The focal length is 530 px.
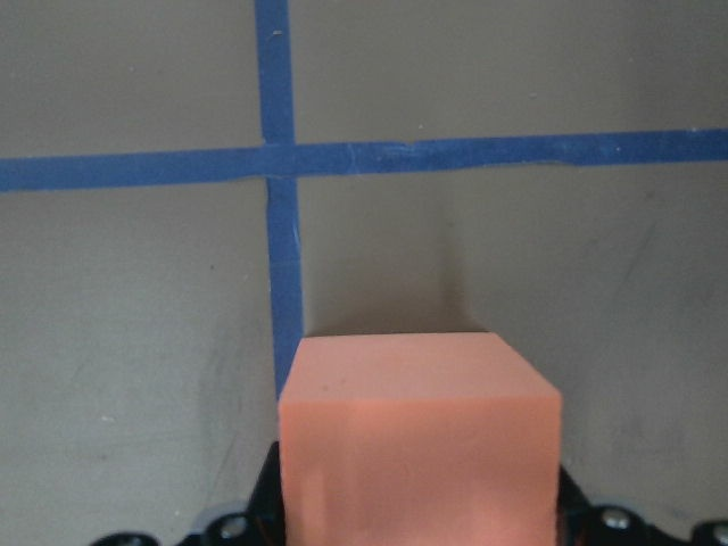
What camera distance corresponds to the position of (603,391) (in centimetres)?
17.7

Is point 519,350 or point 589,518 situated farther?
point 519,350

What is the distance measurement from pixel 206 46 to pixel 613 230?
140 millimetres

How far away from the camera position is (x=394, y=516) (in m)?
0.12

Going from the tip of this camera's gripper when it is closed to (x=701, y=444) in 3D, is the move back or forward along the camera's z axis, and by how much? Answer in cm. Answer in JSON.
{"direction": "forward", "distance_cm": 1.9}

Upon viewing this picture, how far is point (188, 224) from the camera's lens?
0.546 feet

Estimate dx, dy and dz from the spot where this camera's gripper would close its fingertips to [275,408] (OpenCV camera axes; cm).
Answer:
(-4.2, -1.3, 1.4)

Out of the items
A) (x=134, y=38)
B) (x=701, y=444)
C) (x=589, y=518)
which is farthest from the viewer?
(x=701, y=444)

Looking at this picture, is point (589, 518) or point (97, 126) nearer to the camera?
point (589, 518)

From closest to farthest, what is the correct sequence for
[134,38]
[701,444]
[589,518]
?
1. [589,518]
2. [134,38]
3. [701,444]

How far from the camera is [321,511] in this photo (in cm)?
11.8

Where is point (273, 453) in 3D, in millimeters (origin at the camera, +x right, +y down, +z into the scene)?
(-25, 49, 146)

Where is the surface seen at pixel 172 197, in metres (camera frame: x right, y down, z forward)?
(-0.060, -0.024, 0.165)

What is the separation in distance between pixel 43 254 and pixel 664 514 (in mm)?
225

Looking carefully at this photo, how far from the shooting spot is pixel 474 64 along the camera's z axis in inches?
6.38

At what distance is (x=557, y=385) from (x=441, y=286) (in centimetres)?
5.2

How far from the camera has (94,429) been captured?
6.85 inches

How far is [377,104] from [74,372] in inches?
5.12

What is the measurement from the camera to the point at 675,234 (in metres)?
0.17

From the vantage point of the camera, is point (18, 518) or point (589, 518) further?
point (18, 518)

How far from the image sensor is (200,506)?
178 mm

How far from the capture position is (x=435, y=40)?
16.1 cm

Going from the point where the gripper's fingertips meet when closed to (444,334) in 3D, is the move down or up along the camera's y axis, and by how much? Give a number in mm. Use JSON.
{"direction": "up", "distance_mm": 38}

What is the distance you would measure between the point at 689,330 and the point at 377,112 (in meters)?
0.12

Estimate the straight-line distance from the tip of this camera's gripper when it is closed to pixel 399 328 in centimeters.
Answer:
4.2

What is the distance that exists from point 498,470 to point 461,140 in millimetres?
98

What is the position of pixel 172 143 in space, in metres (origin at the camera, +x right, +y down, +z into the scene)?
(-0.060, -0.041, 0.163)
